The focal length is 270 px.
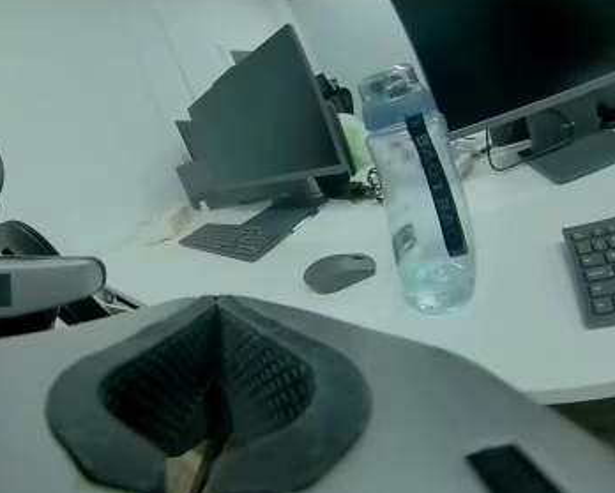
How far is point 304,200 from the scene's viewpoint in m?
0.768

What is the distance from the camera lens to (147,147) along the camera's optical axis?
1.234 meters

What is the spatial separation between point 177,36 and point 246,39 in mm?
854

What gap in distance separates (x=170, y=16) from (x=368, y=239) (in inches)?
81.46

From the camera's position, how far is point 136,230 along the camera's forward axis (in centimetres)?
121.3

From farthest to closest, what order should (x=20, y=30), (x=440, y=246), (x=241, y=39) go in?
(x=241, y=39)
(x=20, y=30)
(x=440, y=246)

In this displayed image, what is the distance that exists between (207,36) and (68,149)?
1.503m

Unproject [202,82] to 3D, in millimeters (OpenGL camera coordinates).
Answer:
(-706, 1163, -1550)

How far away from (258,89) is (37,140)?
1.122 metres

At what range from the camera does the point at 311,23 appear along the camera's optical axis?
7.584ft

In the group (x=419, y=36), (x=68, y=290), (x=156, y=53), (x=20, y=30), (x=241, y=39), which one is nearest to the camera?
(x=68, y=290)

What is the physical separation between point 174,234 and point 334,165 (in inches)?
28.47

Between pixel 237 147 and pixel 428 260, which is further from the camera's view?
pixel 237 147

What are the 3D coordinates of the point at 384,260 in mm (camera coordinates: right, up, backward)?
(120, -24, -443)

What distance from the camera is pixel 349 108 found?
1.651 m

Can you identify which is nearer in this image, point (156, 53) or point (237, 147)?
point (237, 147)

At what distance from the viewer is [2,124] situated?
1.908 ft

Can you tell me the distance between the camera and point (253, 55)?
49.8 cm

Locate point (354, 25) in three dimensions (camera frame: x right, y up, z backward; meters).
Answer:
(0.633, 2.143, -2.192)

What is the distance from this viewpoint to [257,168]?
2.324ft

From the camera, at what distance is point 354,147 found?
35.37 inches

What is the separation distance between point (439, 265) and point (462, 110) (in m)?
0.320

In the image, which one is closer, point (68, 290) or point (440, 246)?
point (68, 290)
